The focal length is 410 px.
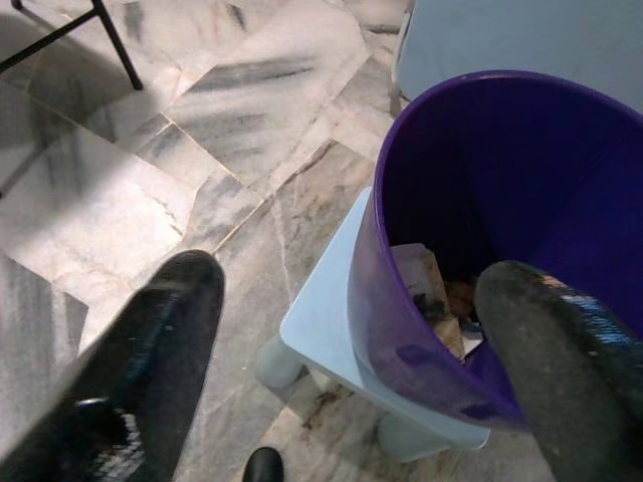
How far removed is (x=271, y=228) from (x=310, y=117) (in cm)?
33.0

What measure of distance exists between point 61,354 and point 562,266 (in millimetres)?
787

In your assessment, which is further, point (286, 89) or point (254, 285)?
point (286, 89)

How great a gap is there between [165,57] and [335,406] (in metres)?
0.927

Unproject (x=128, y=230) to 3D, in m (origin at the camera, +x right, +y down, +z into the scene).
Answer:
(-0.396, -0.016, 0.820)

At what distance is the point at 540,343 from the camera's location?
0.251 ft

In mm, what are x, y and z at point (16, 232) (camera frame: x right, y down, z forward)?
(-604, -11, 796)

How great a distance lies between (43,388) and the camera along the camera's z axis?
0.689 m

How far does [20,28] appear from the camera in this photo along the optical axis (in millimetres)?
1013

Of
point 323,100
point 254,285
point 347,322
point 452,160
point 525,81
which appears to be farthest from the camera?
point 323,100

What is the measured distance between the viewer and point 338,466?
2.209 ft

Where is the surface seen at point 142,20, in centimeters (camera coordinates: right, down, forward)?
(-48.6, -58.2, 108.3)

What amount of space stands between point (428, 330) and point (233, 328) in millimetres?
595

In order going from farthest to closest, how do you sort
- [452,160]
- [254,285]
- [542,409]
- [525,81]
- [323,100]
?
[323,100], [254,285], [452,160], [525,81], [542,409]

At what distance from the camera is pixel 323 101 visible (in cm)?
104.6

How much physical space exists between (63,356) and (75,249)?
0.675ft

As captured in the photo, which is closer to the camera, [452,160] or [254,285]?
[452,160]

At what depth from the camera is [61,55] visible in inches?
39.07

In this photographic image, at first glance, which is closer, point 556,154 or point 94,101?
point 556,154

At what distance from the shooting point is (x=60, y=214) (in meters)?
0.822

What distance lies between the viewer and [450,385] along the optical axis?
0.229 metres

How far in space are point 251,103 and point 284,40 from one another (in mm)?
257

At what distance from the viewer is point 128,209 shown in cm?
84.2
